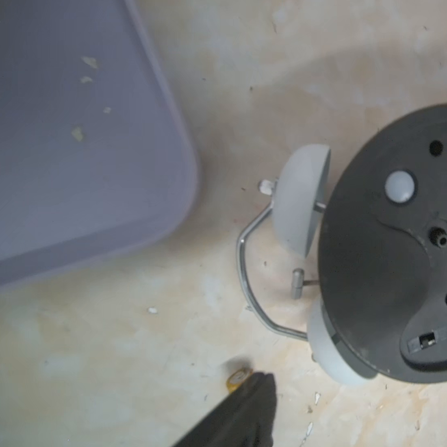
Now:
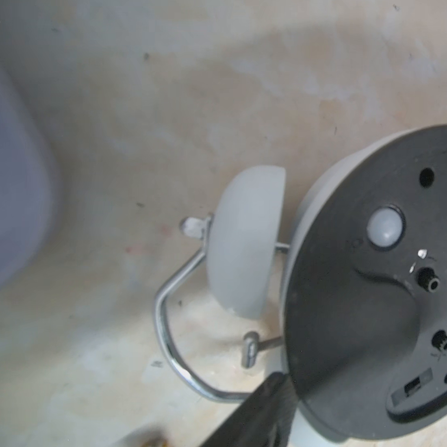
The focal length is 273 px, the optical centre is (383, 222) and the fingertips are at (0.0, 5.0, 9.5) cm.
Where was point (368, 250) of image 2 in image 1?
[385, 203]
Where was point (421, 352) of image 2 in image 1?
[434, 307]
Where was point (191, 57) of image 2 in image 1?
[276, 85]
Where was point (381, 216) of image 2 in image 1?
[396, 177]
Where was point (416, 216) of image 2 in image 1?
[427, 180]
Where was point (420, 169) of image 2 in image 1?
[430, 140]
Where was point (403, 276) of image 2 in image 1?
[416, 231]
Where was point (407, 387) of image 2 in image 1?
[422, 338]
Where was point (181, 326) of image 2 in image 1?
[265, 282]
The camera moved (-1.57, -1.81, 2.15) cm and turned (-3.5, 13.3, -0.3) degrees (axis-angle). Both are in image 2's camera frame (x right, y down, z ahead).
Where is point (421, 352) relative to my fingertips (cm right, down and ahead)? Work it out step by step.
Same point in image 1: (434, 307)
Lens distortion: small
Without the rotation = (434, 307) rotated by (3.5, -13.3, 0.3) degrees = (369, 288)
Parallax in y = 288 - 352 = -64 px
Pixels from centre = 288 - 222 = 66 px
Depth = (focal length * move down - pixels from centre * move ahead) / parallax = (273 * (-1.81) - 66 * 2.15) / (-64) = (-494.13 - 141.9) / (-64) = -636.03 / (-64) = 9.9 cm
Right of the camera: about 1.4 cm
Down from the camera: about 4.4 cm
From the fingertips = (right, down, depth) - fingertips = (1.4, 4.4, 9.9) - (0.0, 5.0, 9.5) = (1.4, -0.6, 0.4) cm
Between the fingers? maybe
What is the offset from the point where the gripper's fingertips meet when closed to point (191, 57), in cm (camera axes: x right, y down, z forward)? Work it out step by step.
Same point in image 1: (276, 85)
Lens distortion: small, but non-square pixels can throw off triangulation
Depth: about 9.0 cm
Right of the camera: about -6.4 cm
Down from the camera: about -5.1 cm
From the fingertips = (right, down, depth) - fingertips = (-6.4, -5.1, 9.0) - (0.0, 5.0, 9.5) = (-6.4, -10.1, -0.5) cm
Between the fingers? no
